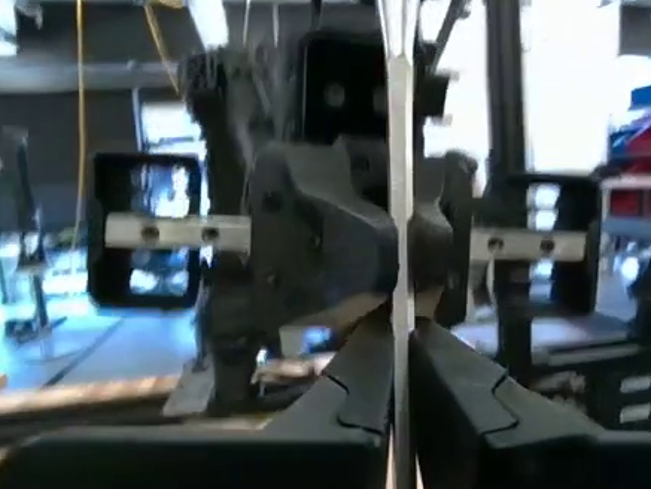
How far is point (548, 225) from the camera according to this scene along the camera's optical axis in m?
0.18

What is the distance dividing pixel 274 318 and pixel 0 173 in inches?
165.60

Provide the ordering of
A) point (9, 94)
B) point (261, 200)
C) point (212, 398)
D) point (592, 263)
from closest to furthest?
point (261, 200) < point (592, 263) < point (212, 398) < point (9, 94)

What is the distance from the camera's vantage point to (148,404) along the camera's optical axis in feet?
1.98

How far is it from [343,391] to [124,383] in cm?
71.8

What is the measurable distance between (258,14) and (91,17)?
123.9 centimetres

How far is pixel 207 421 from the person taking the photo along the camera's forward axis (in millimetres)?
569

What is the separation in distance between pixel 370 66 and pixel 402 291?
4.64 inches

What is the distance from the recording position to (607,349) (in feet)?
2.15

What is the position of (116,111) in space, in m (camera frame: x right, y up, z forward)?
(-1.523, 0.976, 3.643)

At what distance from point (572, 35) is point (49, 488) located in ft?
15.08

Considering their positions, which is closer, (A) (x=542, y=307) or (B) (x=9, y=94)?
(A) (x=542, y=307)

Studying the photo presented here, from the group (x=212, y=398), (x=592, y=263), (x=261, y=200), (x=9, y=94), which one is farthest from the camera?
(x=9, y=94)

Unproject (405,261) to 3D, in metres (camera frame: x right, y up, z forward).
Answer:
(0.016, -0.003, 0.096)

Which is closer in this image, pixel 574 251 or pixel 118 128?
pixel 574 251

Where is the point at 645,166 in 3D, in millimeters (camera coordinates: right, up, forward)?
(2489, 609, 3589)

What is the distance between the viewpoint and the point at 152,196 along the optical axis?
17.6cm

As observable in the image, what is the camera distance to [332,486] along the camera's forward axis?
0.04 m

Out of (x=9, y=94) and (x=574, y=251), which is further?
(x=9, y=94)

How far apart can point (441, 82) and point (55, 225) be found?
3945mm

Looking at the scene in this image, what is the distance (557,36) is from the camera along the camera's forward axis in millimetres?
3791

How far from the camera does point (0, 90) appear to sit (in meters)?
3.63

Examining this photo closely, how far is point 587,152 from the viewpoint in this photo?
3.81 metres
